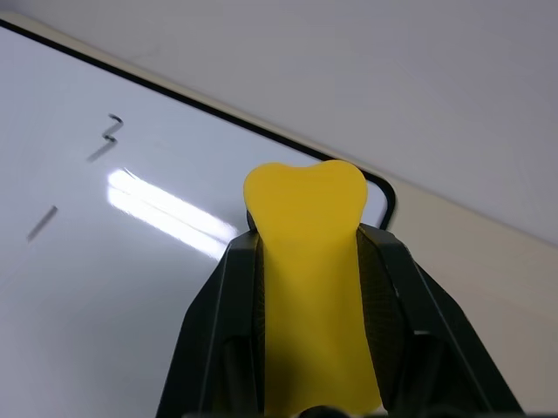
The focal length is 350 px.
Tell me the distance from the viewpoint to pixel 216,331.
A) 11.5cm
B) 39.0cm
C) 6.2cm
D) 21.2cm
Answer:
C
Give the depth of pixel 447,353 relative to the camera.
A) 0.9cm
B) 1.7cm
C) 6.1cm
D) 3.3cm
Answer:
C
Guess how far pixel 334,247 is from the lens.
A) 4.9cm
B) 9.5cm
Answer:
B
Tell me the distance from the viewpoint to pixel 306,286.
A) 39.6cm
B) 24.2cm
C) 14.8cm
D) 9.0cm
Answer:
D
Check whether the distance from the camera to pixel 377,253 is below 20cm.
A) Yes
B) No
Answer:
A
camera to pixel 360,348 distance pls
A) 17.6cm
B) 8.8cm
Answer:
B
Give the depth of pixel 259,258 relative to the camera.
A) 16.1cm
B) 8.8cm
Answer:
B
